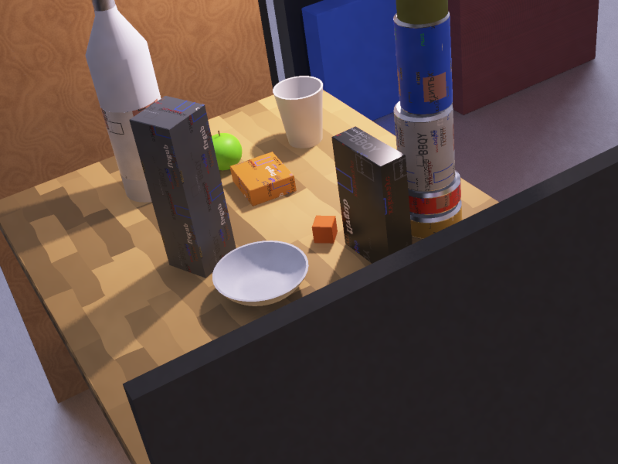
Is the bowl at pixel <260, 272> nearer the camera than the cup at pixel <301, 110>, or is it the reverse?
Answer:
the bowl
Give me the range from the camera to the spot at <293, 289>. Use cm.
Answer:
about 109.2 cm
What is the range offset of the spot at <263, 165> behind the can at pixel <426, 148>, in cm?
Answer:
about 23.2 cm
What's the z-distance of the spot at <286, 131> from the camera, in cm?
Answer:
about 142.3 cm
What is the distance between the camera and the spot at <291, 413>, in cm?
Answer:
about 71.5 cm
I want to know how far the spot at <118, 75> is from the camera. Use cm.
Answer:
about 123.1 cm
Work out how far the cup at pixel <301, 110> is from the spot at <286, 131>. Use cm.
Answer:
about 6.0 cm
Could you estimate how far the spot at <599, 450> is from the camera, in cm?
Answer:
about 101.6 cm
